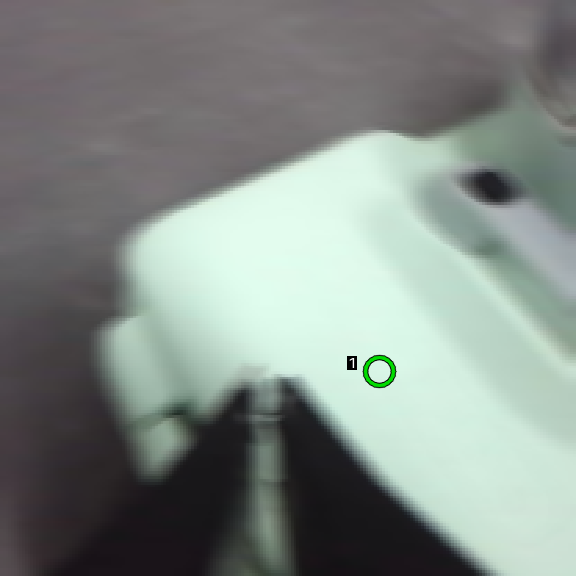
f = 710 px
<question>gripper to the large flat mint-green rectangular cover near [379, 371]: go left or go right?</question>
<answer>right</answer>
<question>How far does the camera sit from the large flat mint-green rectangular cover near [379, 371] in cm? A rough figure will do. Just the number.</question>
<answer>28</answer>
